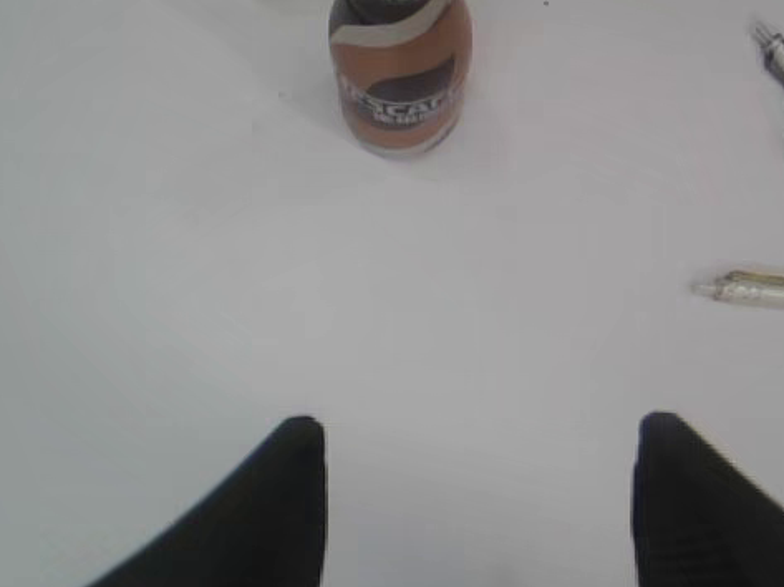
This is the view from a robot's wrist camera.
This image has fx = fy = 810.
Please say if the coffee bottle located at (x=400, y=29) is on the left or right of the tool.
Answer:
left
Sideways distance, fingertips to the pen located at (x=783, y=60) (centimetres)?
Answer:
right 15.5
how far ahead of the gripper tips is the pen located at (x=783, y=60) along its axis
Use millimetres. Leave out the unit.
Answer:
322
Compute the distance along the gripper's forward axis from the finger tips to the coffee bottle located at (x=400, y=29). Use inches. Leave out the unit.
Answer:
7.6
